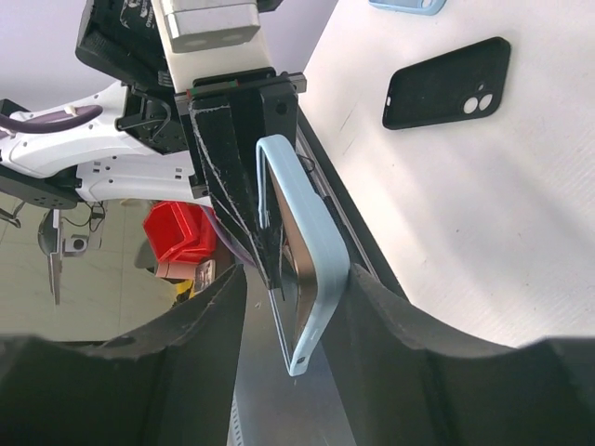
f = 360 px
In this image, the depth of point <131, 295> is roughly 107.3 in.
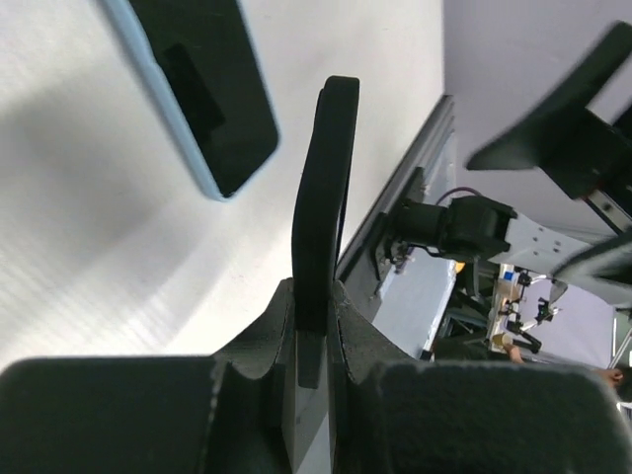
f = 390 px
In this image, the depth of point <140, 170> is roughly 8.4 in.
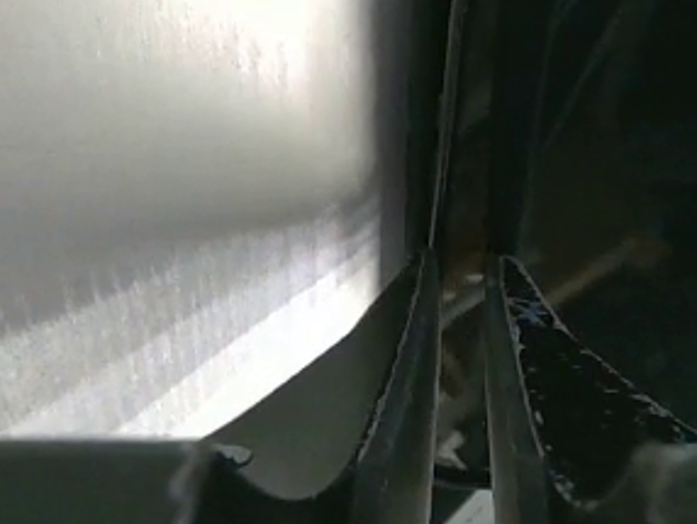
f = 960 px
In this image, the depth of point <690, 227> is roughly 5.4 in.
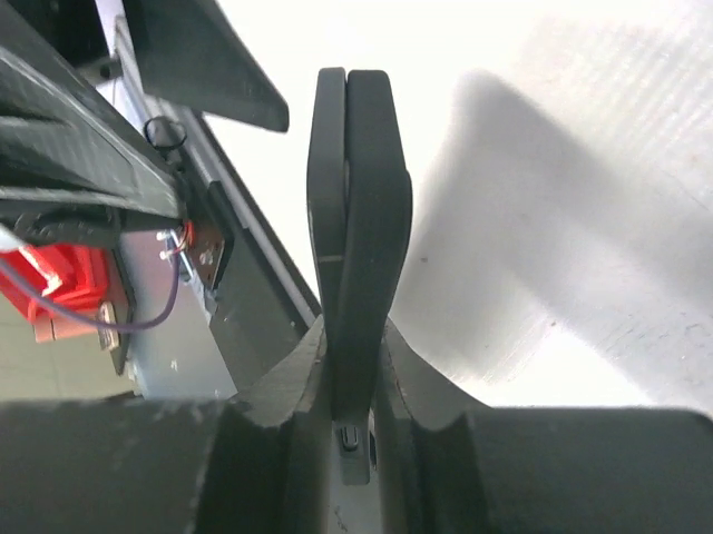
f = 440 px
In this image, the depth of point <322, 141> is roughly 3.6 in.
